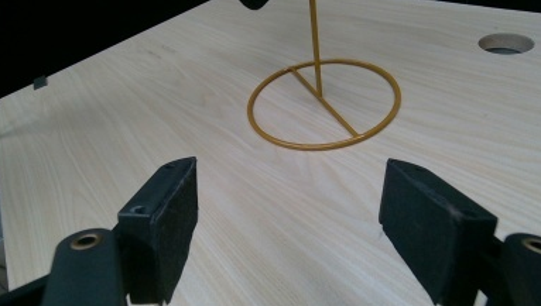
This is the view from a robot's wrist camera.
> Estimate depth: the upright rod seen at <314, 34>.
296 millimeters
> depth from camera for the spot at pixel <267, 21>
515 millimeters
> How far is the upright rod seen at <314, 34> away from the spot at pixel <146, 193>?
263 millimeters
> farther from camera: the spot at pixel <202, 181> or the spot at pixel <146, 193>?
the spot at pixel <202, 181>
